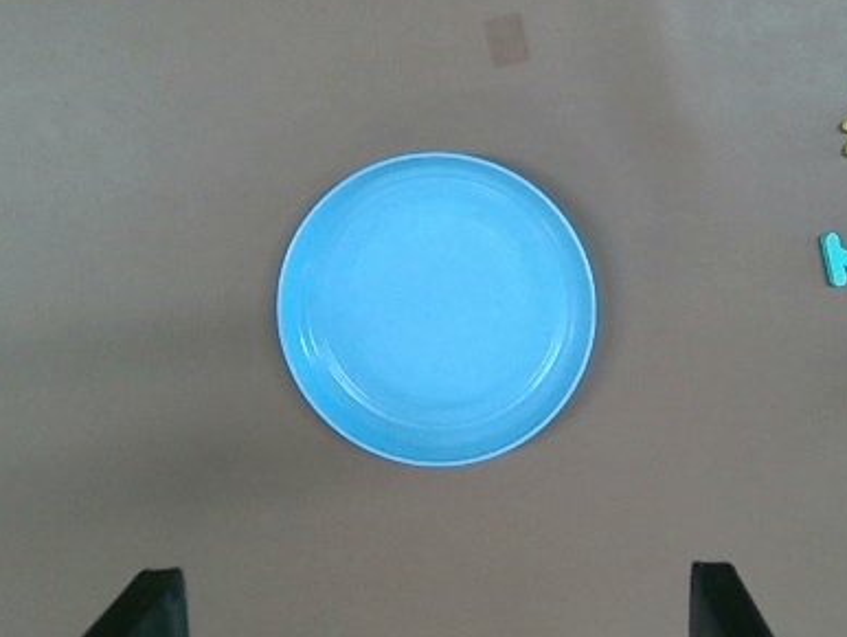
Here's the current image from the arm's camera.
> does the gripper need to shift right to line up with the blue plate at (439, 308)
nope
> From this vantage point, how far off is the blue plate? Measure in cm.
I'd say 54.8 cm.
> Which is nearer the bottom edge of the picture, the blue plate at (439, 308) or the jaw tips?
The jaw tips are nearer the bottom of the picture than the blue plate at (439, 308).
